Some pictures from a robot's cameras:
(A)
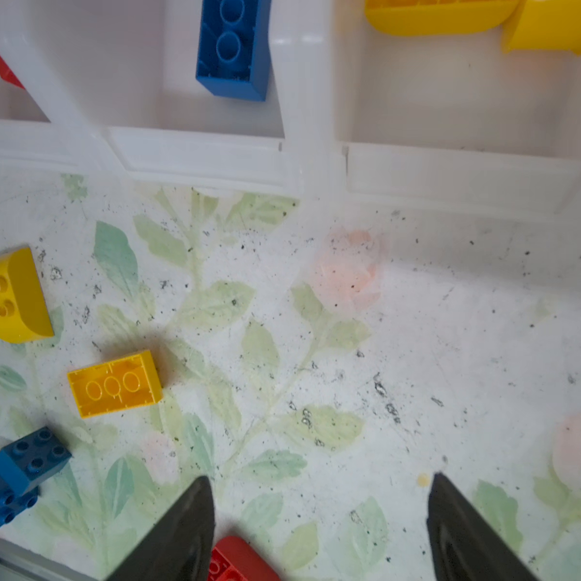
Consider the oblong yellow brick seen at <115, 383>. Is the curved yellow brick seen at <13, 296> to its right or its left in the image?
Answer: Left.
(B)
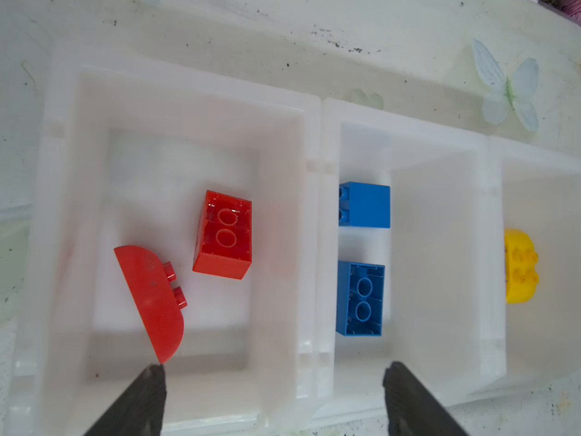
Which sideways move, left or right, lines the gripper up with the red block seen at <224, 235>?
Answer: Left.
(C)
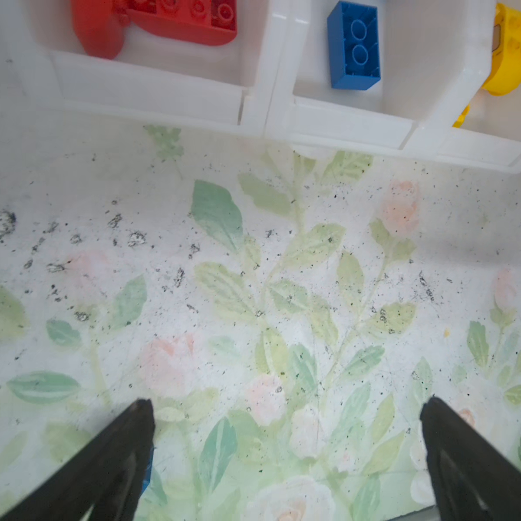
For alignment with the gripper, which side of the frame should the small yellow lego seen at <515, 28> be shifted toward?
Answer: Left.
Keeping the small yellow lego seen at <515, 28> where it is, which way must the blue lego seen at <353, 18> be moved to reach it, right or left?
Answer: Right.
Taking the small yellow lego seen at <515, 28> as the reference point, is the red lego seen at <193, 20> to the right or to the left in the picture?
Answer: Left.
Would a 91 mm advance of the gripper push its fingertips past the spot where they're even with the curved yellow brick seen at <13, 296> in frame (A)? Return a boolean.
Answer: False
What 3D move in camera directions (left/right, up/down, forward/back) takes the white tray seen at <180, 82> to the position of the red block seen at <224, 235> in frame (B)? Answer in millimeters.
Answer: 10 mm right, 68 mm down, 54 mm forward.
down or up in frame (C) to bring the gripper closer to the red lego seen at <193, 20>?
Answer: Up.
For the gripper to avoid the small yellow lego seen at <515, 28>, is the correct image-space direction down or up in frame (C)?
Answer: Down.
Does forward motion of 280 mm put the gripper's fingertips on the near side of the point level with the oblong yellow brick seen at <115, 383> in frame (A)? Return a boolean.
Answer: False
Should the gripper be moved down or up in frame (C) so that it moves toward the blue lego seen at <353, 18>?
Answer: Up.
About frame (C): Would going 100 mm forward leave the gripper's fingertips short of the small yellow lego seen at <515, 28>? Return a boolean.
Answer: True
